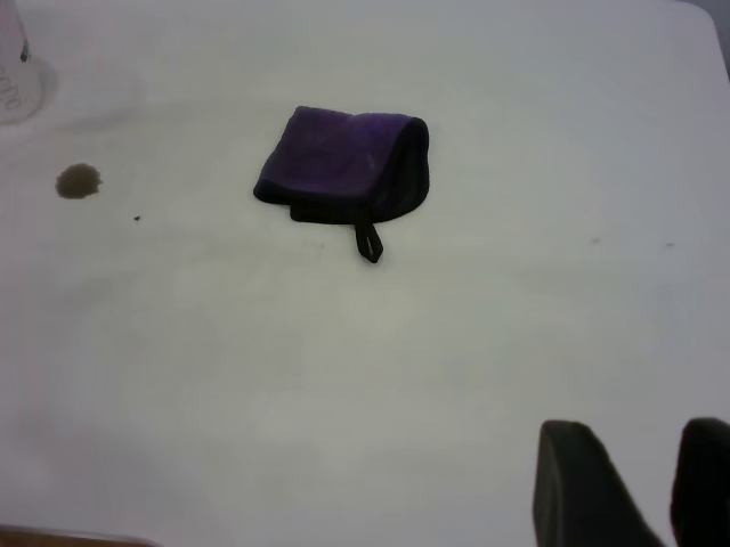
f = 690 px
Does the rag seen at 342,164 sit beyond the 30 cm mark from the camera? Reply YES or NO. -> YES
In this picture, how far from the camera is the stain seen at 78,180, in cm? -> The camera is 58.4 cm from the stain seen at 78,180.
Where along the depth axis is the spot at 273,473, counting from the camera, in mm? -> It's roughly 463 mm from the lens.
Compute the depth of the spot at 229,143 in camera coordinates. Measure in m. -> About 0.606 m.
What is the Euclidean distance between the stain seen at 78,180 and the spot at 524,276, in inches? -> 14.7 in or so.
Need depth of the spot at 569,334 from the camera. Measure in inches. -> 20.2 in, roughly.
